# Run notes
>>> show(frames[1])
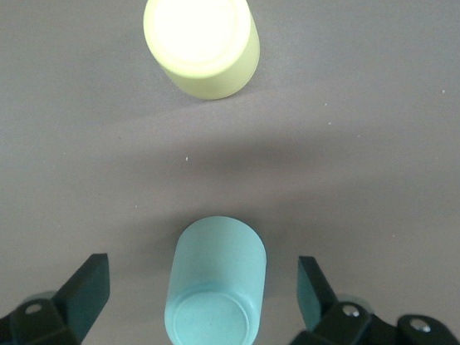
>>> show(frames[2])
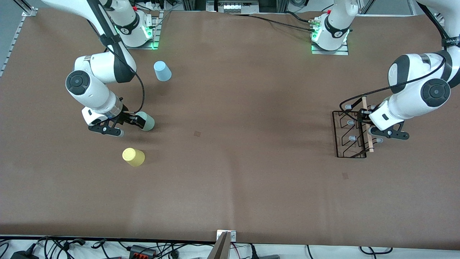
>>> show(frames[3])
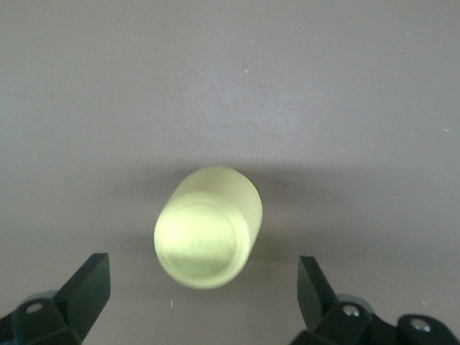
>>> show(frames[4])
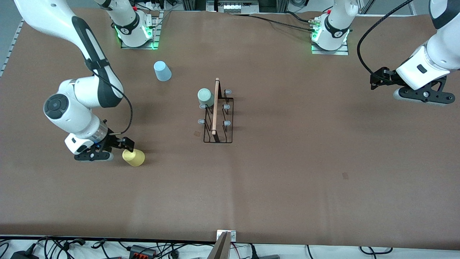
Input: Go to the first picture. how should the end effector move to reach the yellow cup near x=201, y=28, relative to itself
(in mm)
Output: left by 3, up by 119, forward by 13
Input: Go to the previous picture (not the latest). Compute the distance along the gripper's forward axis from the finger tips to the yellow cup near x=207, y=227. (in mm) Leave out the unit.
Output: 18
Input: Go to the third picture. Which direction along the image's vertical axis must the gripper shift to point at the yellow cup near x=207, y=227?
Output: up
